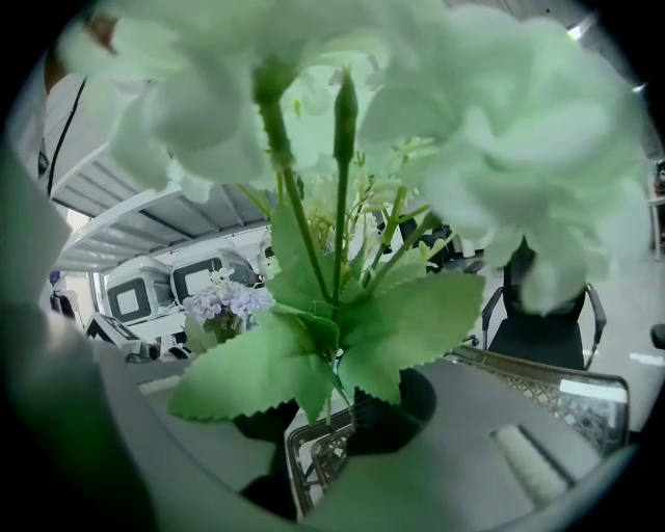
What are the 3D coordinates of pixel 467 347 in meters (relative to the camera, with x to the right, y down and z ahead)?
(0.472, 0.306, 0.415)

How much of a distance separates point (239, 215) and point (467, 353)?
121.2 cm

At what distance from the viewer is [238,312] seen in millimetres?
146

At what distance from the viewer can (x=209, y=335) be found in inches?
5.31

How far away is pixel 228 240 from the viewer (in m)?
0.554

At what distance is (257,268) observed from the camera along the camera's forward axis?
0.638 m

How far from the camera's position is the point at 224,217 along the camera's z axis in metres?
0.758

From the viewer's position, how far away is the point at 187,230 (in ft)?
2.281

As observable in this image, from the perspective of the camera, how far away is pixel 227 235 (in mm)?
910

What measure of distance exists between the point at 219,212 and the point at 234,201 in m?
0.129

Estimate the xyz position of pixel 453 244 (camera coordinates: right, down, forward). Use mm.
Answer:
(2857, -388, 3205)

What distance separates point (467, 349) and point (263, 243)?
0.880 m

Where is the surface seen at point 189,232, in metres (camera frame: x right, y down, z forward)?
(-0.849, -0.170, 0.734)

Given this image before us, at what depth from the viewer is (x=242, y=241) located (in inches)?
37.73

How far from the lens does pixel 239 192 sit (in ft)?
1.896
